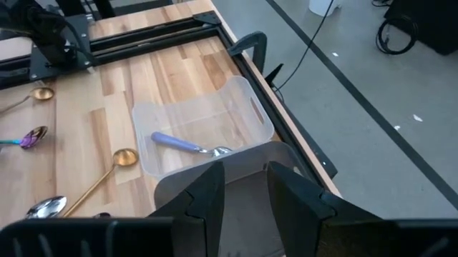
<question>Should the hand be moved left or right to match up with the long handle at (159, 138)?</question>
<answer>left</answer>
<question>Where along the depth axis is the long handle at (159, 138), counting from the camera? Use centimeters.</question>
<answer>42.0</answer>
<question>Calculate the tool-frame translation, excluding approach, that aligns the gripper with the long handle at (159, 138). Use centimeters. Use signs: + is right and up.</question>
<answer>[-13.3, -10.7]</answer>
